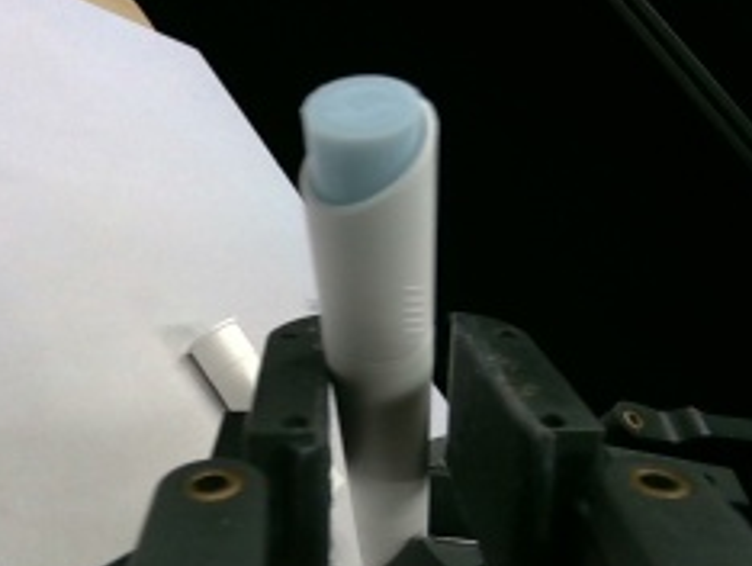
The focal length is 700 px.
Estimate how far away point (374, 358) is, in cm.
8.7
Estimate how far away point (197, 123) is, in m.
0.49
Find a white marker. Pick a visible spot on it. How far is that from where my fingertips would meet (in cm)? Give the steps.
Where the fingertips would meet: pixel (397, 365), depth ≈ 11.2 cm
White marker: pixel (371, 123), depth ≈ 6.9 cm
Forward = object depth - fingertip depth = 6.9 - 11.2 = -4.3 cm
Right of the fingertips ≈ -0.7 cm
Down from the fingertips ≈ -2.7 cm
Straight-line distance = √(forward² + right² + down²) = √((-4.3)² + (-0.7)² + (-2.7)²) = 5.1 cm
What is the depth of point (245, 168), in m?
0.50
